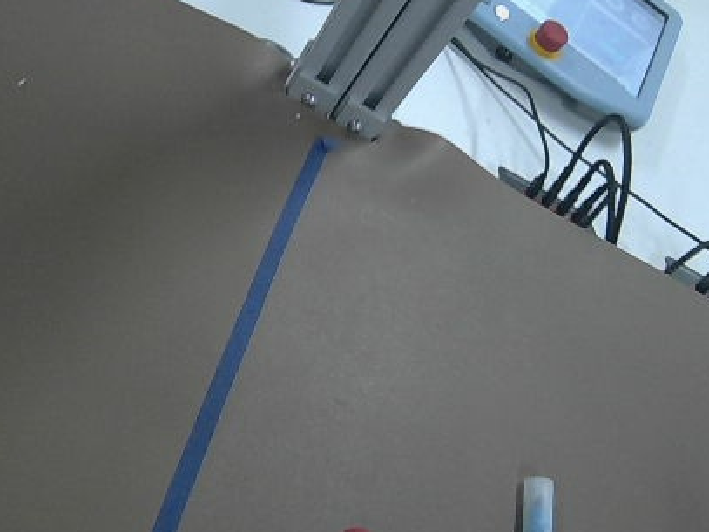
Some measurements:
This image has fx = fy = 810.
Q1. What's the depth of the spot at pixel x=363, y=152 in this frame? Use a full sentence.
A1. The camera sees the spot at pixel x=363, y=152 at a depth of 499 mm.

Q2. How much farther than the spot at pixel x=246, y=98 is the spot at pixel x=547, y=140 from the camera? Use a full sentence.
A2. The range offset of the spot at pixel x=547, y=140 beyond the spot at pixel x=246, y=98 is 267 mm.

Q3. what is distance of the spot at pixel x=668, y=142 to the camera
Use a full sentence.
A3. In this image, the depth of the spot at pixel x=668, y=142 is roughly 830 mm.

Q4. Please tell me the depth of the spot at pixel x=30, y=23 as seen from the camera. Use a full sentence.
A4. In camera coordinates, the spot at pixel x=30, y=23 has a depth of 441 mm.

Q5. Can you tell me which is farther away, the spot at pixel x=11, y=429 or the spot at pixel x=274, y=192? Use a full sentence.
A5. Of the spot at pixel x=11, y=429 and the spot at pixel x=274, y=192, the more distant from the viewpoint is the spot at pixel x=274, y=192.

Q6. Find the real distance, not the image one, between the spot at pixel x=30, y=23 and the spot at pixel x=363, y=152. Use a full sentence.
A6. The distance of the spot at pixel x=30, y=23 from the spot at pixel x=363, y=152 is about 205 mm.

Q7. Any idea how far the spot at pixel x=246, y=98 is from the spot at pixel x=274, y=192? Use a full sentence.
A7. The real-world distance between the spot at pixel x=246, y=98 and the spot at pixel x=274, y=192 is approximately 66 mm.

